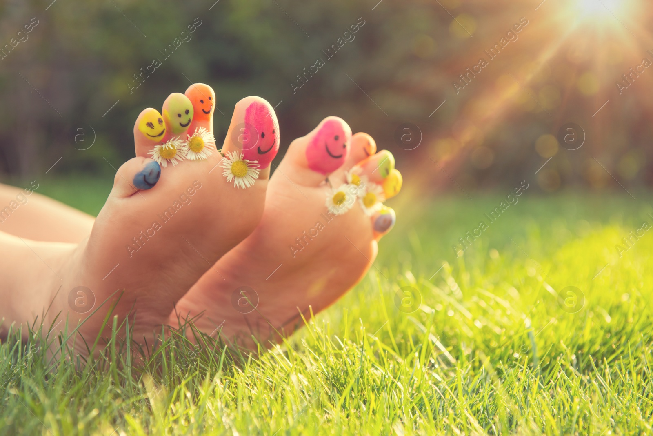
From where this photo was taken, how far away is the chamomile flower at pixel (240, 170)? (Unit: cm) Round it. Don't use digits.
forty-three centimetres
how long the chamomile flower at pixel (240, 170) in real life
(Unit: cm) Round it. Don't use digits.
two centimetres
